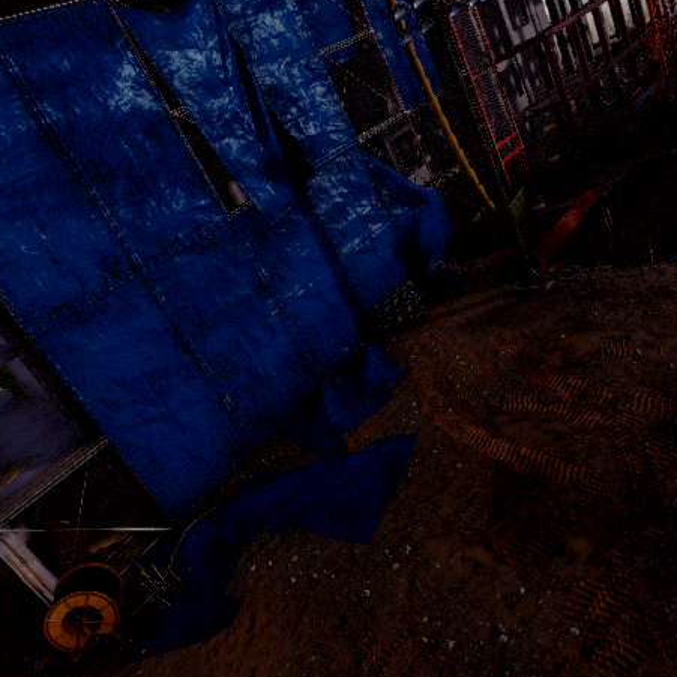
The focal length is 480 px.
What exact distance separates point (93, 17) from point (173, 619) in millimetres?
18291

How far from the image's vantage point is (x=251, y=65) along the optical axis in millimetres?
18426

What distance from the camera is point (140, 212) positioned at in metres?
15.6

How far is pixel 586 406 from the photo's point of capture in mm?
12965

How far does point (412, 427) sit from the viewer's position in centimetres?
1540

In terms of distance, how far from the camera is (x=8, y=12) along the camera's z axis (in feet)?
58.7

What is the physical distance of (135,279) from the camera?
50.9 feet

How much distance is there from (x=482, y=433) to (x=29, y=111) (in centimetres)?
1617

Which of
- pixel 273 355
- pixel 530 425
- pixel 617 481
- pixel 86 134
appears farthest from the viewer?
pixel 273 355

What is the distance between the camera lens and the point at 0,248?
13021 mm

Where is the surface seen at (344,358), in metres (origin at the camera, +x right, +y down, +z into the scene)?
(0.19, 0.85, 21.43)

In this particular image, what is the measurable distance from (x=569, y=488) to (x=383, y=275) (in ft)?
45.4

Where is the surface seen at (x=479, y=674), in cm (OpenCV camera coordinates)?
(239, 579, 865)

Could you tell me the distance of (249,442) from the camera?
60.0 feet

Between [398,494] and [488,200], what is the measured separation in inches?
727

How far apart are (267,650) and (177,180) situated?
47.1ft

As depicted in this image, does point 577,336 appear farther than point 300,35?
No

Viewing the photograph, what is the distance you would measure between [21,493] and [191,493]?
17.3 feet

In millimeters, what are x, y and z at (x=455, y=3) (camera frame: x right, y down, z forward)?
(3722, -10821, 15613)

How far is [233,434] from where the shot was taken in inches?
702

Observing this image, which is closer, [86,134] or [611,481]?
[611,481]

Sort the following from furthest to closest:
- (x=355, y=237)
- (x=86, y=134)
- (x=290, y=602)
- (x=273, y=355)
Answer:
(x=355, y=237)
(x=273, y=355)
(x=86, y=134)
(x=290, y=602)

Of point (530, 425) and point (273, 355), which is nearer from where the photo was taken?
point (530, 425)
